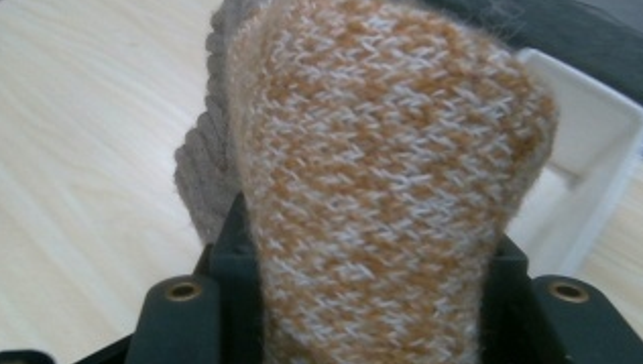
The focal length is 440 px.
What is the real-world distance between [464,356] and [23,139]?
0.48m

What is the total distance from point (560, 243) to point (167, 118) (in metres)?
0.36

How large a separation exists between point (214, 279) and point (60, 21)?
554 millimetres

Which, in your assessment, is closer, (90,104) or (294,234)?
(294,234)

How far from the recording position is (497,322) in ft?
0.26

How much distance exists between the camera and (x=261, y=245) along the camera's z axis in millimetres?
75

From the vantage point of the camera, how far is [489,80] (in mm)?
66

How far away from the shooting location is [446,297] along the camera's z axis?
2.75 inches

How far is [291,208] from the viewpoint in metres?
0.07

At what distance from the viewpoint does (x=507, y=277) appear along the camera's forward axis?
7.8 cm

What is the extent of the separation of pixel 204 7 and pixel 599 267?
18.92 inches

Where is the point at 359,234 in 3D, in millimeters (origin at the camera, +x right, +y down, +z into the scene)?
(6, 8, 68)

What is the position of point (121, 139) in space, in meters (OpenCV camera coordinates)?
(-0.196, -0.042, 0.426)

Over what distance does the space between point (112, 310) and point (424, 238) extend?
0.35m

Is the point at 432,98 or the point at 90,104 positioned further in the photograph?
the point at 90,104

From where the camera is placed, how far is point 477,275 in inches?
2.84

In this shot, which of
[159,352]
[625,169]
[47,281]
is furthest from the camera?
[47,281]

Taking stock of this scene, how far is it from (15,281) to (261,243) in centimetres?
38.2

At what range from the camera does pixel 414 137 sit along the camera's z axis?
0.216ft

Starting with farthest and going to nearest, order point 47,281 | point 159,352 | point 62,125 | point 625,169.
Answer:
point 62,125 → point 47,281 → point 625,169 → point 159,352

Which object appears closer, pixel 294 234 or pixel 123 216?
pixel 294 234

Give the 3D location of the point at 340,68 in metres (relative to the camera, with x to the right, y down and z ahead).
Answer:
(0.003, -0.017, 0.067)

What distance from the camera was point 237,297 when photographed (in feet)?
0.25
